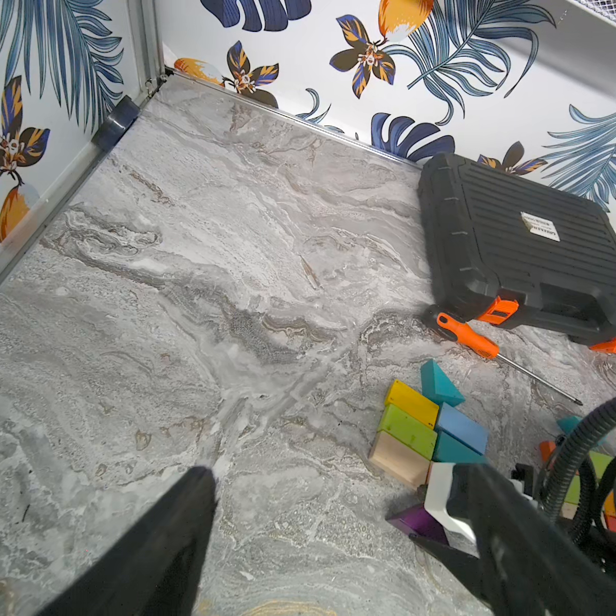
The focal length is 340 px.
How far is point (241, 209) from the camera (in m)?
0.48
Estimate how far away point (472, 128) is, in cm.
64.8
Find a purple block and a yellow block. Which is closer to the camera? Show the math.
Purple block: at (410, 520), depth ≈ 32.5 cm
Yellow block: at (404, 396), depth ≈ 39.3 cm
Comparison: 32.5 < 39.3
Closer: purple block
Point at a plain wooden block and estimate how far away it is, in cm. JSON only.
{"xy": [390, 454], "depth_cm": 35.2}
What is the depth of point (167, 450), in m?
0.31
